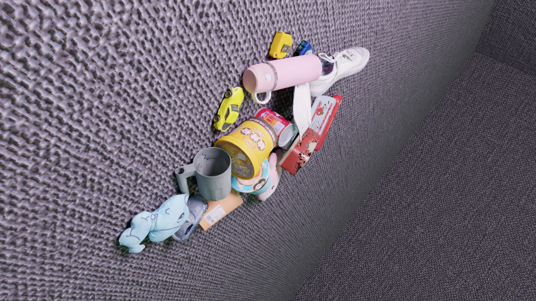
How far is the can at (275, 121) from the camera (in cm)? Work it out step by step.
Edges: (261, 108), (288, 143)
Actual size across the line of sight ≈ 11.2 cm
Size in pixels = √((288 - 261)² + (143 - 108)²) = 44 px
Focal length ≈ 380 px
Distance from the camera = focal length · actual size / size in pixels = 380 · 11.2 / 44 = 96.7 cm
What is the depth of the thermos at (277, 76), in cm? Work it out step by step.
Edges: (242, 83), (322, 66)
Actual size across the line of sight ≈ 18.4 cm
Size in pixels = √((322 - 242)² + (83 - 66)²) = 82 px
Distance from the camera = focal length · actual size / size in pixels = 380 · 18.4 / 82 = 85.3 cm
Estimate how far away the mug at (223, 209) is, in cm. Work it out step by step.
Edges: (198, 223), (238, 194)
Actual size across the line of sight ≈ 12.8 cm
Size in pixels = √((238 - 198)² + (223 - 194)²) = 49 px
Distance from the camera = focal length · actual size / size in pixels = 380 · 12.8 / 49 = 99.3 cm
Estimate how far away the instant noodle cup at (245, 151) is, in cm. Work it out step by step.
Edges: (231, 168), (277, 137)
Actual size across the line of sight ≈ 13.1 cm
Size in pixels = √((277 - 231)² + (168 - 137)²) = 55 px
Distance from the camera = focal length · actual size / size in pixels = 380 · 13.1 / 55 = 90.5 cm
